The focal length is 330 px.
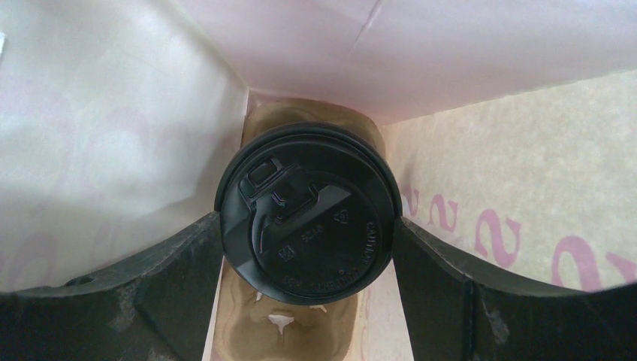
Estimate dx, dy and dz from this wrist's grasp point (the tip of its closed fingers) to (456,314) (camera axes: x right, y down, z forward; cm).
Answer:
(3.9, 1.5, -6.8)

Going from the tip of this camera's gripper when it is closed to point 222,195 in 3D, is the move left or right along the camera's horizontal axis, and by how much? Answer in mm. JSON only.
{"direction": "left", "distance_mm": 37}

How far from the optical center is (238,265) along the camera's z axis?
0.146 meters

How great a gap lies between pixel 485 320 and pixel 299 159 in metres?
0.092

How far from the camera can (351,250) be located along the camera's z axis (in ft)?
0.476

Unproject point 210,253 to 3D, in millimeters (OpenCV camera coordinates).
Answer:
(-40, 27, 126)

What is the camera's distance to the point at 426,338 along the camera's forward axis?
0.103m

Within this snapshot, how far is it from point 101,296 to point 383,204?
108 millimetres

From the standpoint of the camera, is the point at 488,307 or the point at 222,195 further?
the point at 222,195

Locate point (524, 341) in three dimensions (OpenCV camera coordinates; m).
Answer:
(0.037, 0.028, 0.057)

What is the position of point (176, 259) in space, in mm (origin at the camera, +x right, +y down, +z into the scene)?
(-41, 22, 95)

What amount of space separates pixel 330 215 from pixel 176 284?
70mm

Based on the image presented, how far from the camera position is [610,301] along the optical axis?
0.139 feet

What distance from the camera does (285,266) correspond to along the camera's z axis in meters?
0.147

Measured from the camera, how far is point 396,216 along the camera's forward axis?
145 millimetres

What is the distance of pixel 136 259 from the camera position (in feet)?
0.302

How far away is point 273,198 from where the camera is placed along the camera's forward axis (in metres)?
0.142

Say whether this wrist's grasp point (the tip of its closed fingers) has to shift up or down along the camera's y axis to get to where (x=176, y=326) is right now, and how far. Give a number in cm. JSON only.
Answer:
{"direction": "down", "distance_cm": 2.3}

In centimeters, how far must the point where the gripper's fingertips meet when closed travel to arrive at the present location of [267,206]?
2.1

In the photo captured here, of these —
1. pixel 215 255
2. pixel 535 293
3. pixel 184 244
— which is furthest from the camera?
pixel 215 255

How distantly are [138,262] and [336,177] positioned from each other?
8.1 centimetres

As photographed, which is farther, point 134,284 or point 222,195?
point 222,195

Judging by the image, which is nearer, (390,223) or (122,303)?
(122,303)

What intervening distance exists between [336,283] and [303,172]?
5.3 cm

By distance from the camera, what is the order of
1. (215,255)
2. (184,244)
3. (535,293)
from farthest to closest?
(215,255) → (184,244) → (535,293)

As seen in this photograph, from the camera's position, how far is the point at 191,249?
0.354ft
